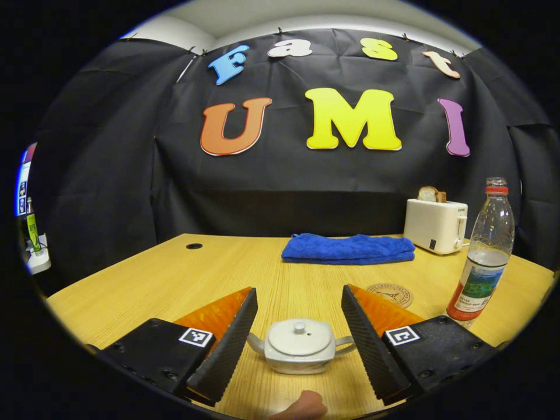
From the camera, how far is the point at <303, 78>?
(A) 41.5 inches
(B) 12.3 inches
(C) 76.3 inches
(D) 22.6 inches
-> (D) 22.6 inches
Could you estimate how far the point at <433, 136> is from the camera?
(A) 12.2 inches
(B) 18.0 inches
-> (B) 18.0 inches
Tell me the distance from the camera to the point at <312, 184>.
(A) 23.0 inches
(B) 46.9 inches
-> (A) 23.0 inches
